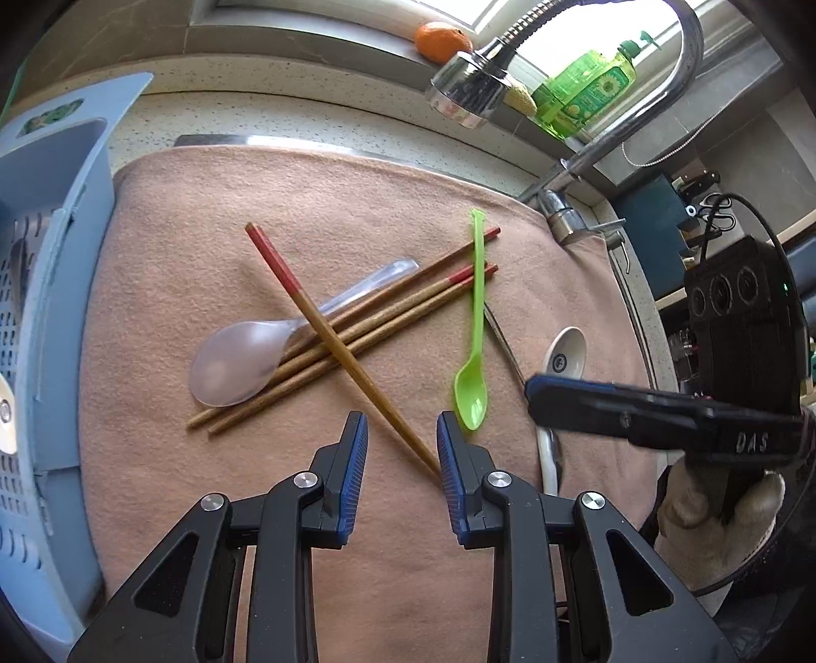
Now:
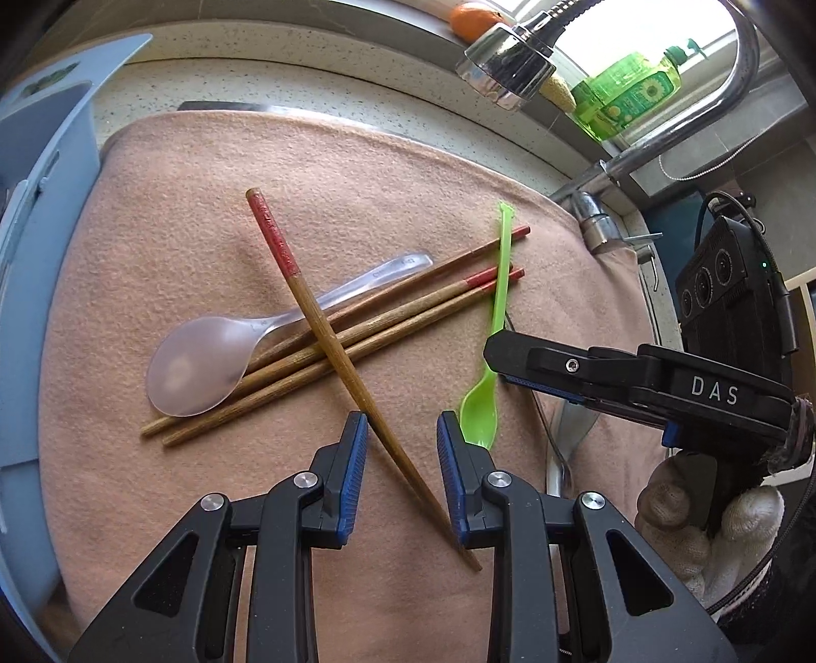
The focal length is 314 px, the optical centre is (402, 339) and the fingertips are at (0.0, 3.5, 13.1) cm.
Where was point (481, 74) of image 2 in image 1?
[446, 100]
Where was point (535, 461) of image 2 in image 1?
[525, 428]
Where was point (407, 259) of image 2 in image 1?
[397, 265]
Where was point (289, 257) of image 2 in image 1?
[290, 277]
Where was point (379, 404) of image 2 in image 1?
[386, 385]
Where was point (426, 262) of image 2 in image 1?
[413, 266]
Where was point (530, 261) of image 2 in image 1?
[503, 257]
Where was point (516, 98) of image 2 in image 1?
[478, 118]
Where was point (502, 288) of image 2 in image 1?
[479, 282]
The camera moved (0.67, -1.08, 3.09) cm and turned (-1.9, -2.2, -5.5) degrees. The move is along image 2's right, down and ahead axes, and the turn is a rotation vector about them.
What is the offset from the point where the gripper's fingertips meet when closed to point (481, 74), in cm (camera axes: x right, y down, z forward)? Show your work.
Match in image 1: (446, 100)
Lens distortion: too large to triangulate
Depth ≈ 12.6 cm
Right of the camera ≈ 4.5 cm
Down from the camera ≈ -15.0 cm
Offset = (right, down, depth) - fingertips = (4.5, -15.0, 12.6) - (0.0, 3.5, 13.1) = (4.5, -18.5, -0.5) cm
If I closed now, would that point be between the fingertips? no
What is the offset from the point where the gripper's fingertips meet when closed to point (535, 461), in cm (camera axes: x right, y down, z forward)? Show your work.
Match in image 1: (525, 428)
Lens distortion: too large to triangulate
Depth ≈ 16.9 cm
Right of the camera ≈ 8.1 cm
Down from the camera ≈ 7.5 cm
Offset = (right, down, depth) - fingertips = (8.1, 7.5, 16.9) - (0.0, 3.5, 13.1) = (8.1, 4.0, 3.8) cm
If I closed now, would that point be between the fingertips? no
